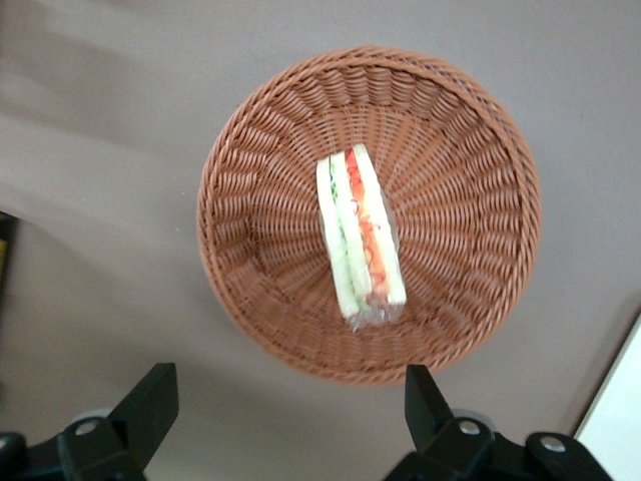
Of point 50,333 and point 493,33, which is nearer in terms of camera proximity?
point 493,33

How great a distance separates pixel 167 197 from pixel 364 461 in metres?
0.361

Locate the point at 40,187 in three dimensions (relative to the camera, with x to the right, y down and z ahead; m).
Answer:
(-0.297, -0.061, 0.406)

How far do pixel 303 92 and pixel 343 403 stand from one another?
32.1 centimetres

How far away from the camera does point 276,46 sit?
36.0cm

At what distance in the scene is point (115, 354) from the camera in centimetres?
43.8

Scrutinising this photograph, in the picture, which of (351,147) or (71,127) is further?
(71,127)

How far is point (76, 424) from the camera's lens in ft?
0.341

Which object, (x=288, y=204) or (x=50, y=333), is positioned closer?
(x=288, y=204)

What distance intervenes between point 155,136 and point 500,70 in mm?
332

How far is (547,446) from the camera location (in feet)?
0.308

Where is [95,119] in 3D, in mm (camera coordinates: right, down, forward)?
(-228, -126, 387)

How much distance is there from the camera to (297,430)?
0.438 meters

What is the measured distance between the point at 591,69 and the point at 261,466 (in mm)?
528

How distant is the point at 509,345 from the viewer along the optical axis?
1.304 ft

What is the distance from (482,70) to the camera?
0.350m

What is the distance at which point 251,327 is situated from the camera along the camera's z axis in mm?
357

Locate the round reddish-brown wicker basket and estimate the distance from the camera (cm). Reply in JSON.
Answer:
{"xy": [481, 271], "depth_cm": 35.7}
